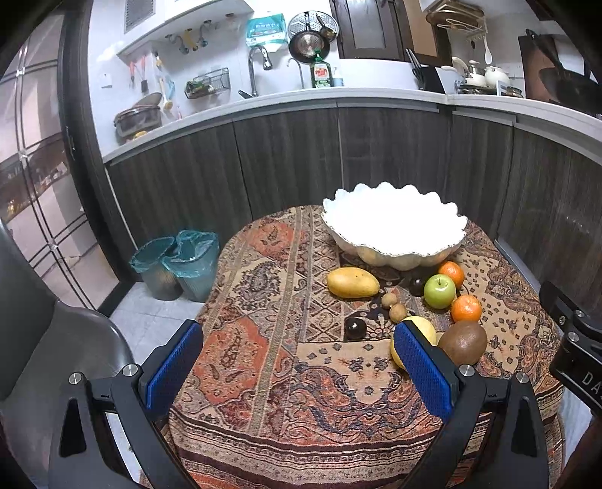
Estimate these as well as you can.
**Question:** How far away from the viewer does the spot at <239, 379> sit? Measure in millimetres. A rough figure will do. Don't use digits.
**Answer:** two hundred thirty-six millimetres

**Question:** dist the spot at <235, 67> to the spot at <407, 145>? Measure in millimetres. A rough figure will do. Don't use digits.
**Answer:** one thousand one hundred twenty-two millimetres

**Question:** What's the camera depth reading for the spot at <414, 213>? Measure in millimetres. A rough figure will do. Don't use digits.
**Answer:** four hundred seventy-six millimetres

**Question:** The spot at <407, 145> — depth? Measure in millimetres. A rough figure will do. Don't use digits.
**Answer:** seven hundred thirty-eight millimetres

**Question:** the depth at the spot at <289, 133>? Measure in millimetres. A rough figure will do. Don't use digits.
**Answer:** seven hundred seventy-seven millimetres

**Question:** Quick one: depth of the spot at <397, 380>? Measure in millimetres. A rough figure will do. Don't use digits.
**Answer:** two hundred twelve millimetres

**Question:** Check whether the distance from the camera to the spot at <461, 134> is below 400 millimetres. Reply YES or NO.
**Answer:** NO

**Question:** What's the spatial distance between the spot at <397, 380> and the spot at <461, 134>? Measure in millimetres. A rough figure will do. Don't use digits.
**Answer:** eight hundred sixteen millimetres

